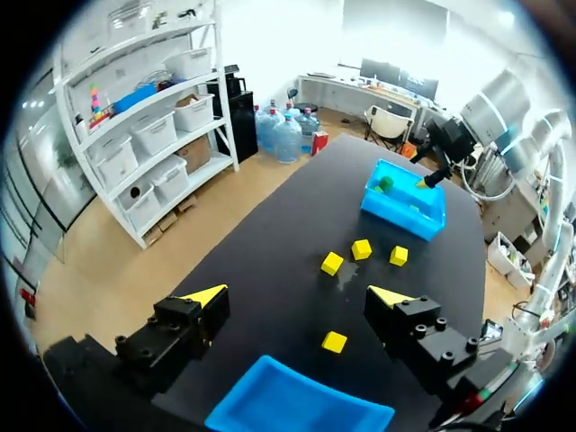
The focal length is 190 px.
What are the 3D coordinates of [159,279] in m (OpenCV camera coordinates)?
(-0.959, 0.417, 1.026)

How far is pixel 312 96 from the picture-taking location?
276.3 cm

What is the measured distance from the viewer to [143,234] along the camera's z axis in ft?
3.550

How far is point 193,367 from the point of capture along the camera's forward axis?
0.224 meters

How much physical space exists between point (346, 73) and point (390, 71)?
0.896 metres

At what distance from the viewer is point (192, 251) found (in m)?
1.189

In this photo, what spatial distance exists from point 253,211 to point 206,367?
36.5 cm

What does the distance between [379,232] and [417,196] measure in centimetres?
21.7

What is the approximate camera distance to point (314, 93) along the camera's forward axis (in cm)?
273.1

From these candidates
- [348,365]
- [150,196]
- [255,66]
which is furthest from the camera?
[255,66]

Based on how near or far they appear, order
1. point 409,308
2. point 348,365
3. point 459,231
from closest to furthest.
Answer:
1. point 409,308
2. point 348,365
3. point 459,231

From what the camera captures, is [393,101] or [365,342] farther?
[393,101]

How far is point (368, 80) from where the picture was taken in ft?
6.361

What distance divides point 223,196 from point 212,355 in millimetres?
1434

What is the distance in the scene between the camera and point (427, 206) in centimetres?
49.0

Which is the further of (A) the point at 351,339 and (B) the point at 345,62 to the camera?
(B) the point at 345,62

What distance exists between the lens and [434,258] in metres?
0.382

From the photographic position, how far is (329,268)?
0.347m

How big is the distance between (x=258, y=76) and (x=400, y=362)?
2624 millimetres

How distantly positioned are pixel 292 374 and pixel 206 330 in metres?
0.207

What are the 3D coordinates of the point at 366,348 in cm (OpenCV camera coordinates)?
(12.6, 23.1, 26.6)

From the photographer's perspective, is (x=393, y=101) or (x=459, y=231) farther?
(x=393, y=101)

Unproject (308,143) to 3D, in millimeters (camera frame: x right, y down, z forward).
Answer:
(115, -766, 1792)
